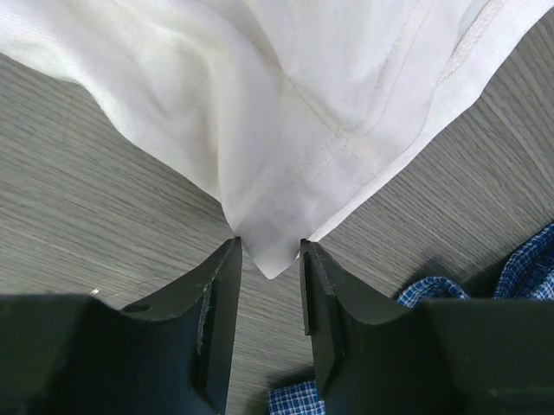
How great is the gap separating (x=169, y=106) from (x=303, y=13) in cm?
5.7

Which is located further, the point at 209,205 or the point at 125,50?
the point at 209,205

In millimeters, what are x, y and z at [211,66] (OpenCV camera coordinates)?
(-24, -51, 121)

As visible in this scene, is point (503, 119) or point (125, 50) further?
point (503, 119)

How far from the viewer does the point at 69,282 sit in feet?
0.533

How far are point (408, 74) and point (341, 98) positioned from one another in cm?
2.9

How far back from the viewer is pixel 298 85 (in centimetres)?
13.1

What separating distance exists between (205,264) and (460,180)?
5.64 inches

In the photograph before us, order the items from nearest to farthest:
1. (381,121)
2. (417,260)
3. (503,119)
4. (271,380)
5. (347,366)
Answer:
(347,366) < (381,121) < (503,119) < (417,260) < (271,380)

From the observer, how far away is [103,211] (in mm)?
147

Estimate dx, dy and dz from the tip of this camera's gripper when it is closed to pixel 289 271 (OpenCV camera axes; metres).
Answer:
(0.009, 0.018, 0.040)

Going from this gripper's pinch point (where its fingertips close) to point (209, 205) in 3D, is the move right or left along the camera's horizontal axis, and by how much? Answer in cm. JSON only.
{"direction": "left", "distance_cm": 2.9}

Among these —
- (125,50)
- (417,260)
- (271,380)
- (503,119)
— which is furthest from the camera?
(271,380)

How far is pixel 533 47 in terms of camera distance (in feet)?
0.488

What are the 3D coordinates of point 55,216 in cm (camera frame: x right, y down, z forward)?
(-9.5, 0.4, 14.3)

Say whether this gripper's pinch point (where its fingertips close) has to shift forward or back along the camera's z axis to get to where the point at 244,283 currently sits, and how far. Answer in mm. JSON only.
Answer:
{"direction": "forward", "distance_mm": 37}

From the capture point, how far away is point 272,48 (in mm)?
121

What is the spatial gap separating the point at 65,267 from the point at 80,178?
49 millimetres

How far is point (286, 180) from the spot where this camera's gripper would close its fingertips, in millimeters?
31

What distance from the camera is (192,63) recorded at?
12.0 cm

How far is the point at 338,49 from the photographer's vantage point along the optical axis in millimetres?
124

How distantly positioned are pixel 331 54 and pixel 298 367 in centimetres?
20.7

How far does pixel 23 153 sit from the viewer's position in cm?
12.7

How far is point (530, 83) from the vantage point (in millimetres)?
158

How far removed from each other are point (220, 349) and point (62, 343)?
0.067 m

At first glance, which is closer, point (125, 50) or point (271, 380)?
point (125, 50)

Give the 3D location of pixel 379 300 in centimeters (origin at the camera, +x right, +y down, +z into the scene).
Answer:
(2.4, 2.2, 8.1)
